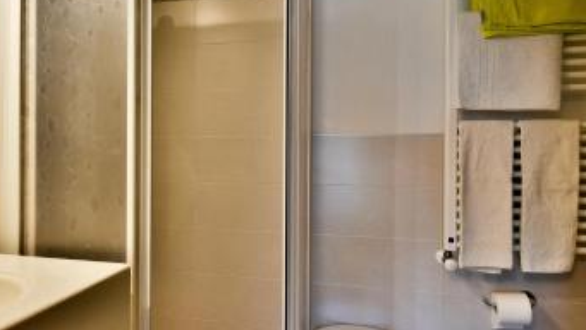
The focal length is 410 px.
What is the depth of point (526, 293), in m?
1.484
